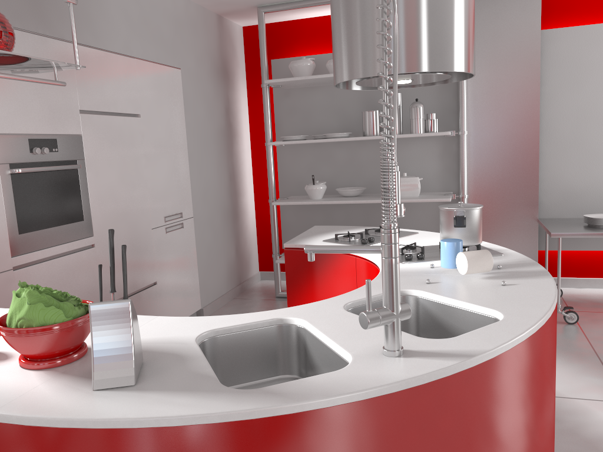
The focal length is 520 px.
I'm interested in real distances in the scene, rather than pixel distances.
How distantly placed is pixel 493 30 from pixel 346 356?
381cm

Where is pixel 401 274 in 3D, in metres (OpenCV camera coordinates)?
(0.38, 0.18, 1.97)

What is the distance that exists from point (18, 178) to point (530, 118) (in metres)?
3.71

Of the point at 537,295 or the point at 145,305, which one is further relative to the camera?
the point at 145,305

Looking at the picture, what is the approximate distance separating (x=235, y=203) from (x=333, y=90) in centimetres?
140

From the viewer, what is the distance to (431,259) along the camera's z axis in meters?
2.17

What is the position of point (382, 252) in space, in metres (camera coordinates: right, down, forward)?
(0.18, 0.06, 1.19)

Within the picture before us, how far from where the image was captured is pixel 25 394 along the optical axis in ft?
3.68

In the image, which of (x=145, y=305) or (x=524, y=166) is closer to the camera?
(x=145, y=305)

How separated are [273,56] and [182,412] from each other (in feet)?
15.2

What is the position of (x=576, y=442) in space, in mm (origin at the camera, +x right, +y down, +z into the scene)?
(1232, 971, 2336)

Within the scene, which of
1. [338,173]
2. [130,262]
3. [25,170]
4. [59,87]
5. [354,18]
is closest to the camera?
[354,18]

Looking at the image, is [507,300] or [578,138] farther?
[578,138]

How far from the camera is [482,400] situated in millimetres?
1217

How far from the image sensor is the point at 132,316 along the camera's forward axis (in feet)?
3.83

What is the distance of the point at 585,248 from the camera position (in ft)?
14.2

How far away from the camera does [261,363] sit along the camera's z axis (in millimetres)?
1532

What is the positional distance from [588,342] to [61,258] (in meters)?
3.32

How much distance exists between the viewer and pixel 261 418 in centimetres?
101

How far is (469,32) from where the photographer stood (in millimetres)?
2215

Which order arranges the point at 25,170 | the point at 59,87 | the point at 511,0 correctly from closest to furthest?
the point at 25,170 → the point at 59,87 → the point at 511,0

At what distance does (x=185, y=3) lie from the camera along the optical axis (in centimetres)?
415

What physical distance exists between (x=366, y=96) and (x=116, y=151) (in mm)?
2320
